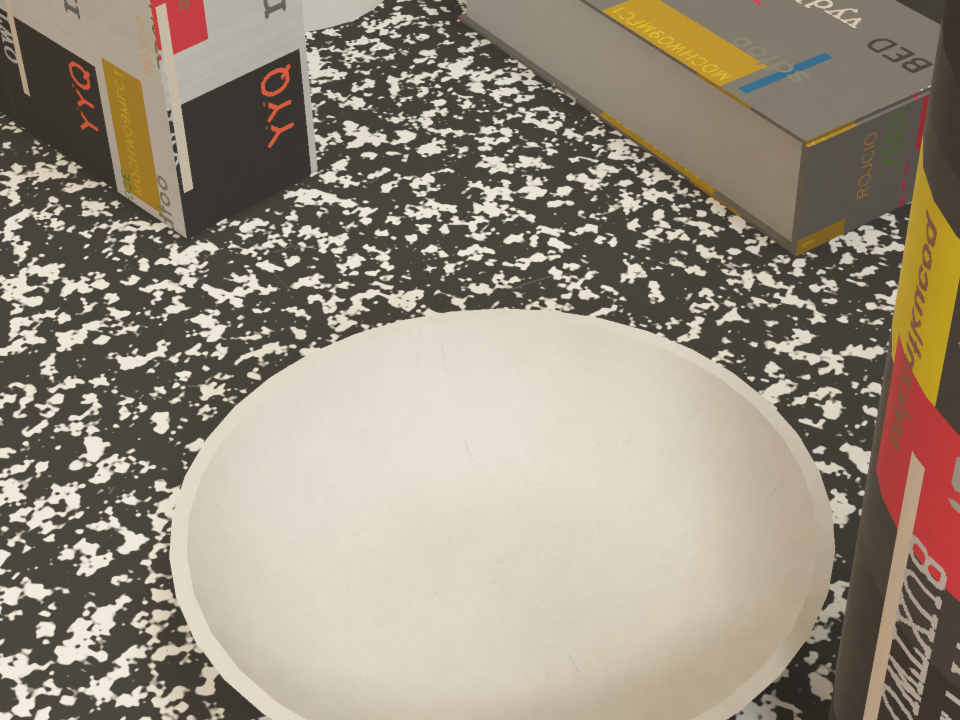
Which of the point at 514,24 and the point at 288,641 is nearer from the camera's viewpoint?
the point at 288,641

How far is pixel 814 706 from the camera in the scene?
12.28 inches

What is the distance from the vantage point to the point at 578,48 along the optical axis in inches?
18.08

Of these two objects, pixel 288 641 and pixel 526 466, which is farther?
pixel 526 466

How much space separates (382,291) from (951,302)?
224 millimetres

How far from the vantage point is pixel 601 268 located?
0.41m

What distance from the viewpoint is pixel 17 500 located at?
1.167 feet

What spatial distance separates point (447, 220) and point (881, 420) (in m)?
0.21

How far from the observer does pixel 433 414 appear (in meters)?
0.36

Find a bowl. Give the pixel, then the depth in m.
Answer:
[502,528], 0.341 m

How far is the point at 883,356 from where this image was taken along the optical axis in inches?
15.14

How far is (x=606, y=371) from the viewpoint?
35.4 centimetres

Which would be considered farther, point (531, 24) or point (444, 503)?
point (531, 24)

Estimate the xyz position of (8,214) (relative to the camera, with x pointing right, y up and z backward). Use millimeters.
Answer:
(-114, 35, -432)

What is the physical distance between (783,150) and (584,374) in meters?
0.09

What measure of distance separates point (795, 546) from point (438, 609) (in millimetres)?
65

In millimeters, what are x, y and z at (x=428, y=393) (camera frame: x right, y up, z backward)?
(-10, -7, -356)

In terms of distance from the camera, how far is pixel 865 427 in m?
0.37
